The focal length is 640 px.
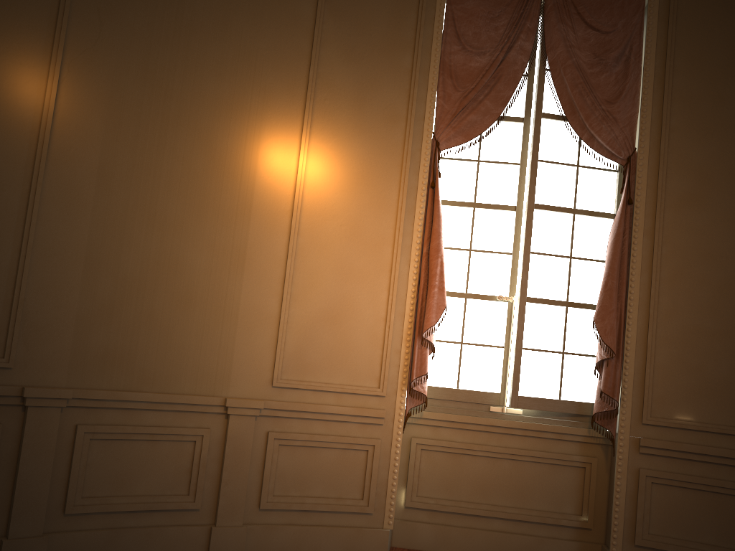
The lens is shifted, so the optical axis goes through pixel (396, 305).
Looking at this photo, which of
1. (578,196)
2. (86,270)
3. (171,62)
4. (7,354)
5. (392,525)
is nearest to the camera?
(7,354)

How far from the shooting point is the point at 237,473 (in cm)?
362

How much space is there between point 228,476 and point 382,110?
2426 mm

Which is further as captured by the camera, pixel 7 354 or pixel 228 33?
pixel 228 33

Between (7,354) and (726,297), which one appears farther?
(726,297)

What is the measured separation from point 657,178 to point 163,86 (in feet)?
9.78

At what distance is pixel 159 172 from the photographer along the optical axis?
11.5 ft

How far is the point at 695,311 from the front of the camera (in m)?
3.81

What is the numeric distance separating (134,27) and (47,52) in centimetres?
49

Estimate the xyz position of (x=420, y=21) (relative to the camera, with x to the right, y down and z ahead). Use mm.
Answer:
(157, -1845, 4148)

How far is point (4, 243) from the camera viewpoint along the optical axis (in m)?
3.03

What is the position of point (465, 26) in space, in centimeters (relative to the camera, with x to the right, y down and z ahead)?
(45, -183, 419)

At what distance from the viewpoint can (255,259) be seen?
12.3 feet

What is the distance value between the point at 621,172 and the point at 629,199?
0.69 ft

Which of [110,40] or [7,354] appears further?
[110,40]

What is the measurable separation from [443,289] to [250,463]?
5.05 feet

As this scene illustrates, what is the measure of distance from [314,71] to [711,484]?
340 cm

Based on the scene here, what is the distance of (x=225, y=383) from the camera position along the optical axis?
3654 mm

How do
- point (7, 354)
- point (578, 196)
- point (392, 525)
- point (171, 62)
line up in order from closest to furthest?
point (7, 354) < point (171, 62) < point (392, 525) < point (578, 196)

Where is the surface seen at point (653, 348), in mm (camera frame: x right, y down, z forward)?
(1551, 263, 3847)

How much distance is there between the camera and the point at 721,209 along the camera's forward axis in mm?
3821

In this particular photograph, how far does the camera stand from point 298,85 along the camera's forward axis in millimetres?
3913

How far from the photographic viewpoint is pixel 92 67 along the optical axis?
3.29 metres
